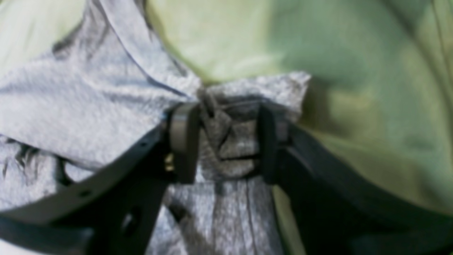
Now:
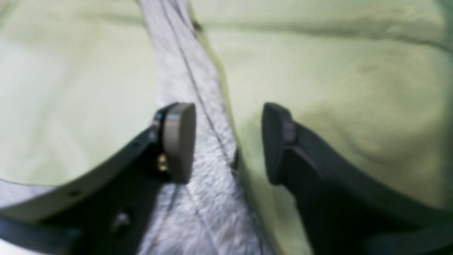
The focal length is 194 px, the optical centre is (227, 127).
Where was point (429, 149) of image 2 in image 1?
out of view
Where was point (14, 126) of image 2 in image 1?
[16, 35]
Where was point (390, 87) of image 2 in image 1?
out of view
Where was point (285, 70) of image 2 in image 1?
out of view
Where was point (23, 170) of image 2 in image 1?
[22, 57]
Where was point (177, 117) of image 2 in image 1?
moved
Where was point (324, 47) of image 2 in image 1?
out of view
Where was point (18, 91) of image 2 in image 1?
[17, 13]
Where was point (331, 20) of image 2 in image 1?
out of view
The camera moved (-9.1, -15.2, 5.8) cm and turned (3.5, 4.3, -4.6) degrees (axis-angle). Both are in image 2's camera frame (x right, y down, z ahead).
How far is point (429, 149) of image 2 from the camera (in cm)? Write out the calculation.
Same point in image 1: out of view, so can't triangulate
Estimated depth: about 12.3 cm
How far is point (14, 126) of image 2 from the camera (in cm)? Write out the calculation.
Same point in image 1: (16, 35)
Lens distortion: too large to triangulate
Estimated depth: about 22.1 cm
